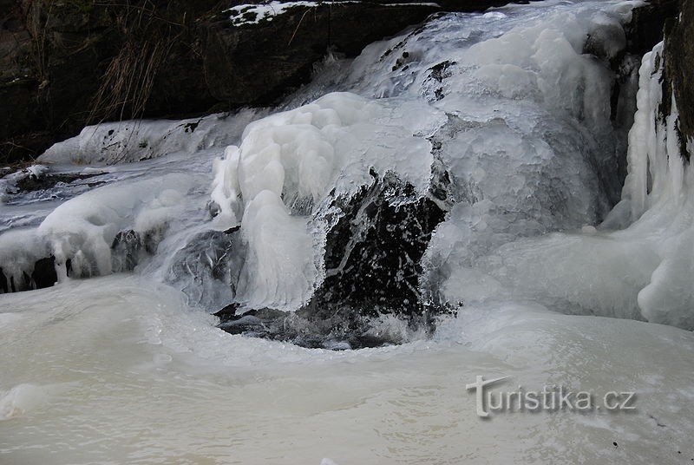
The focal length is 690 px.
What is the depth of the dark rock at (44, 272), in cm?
371.1
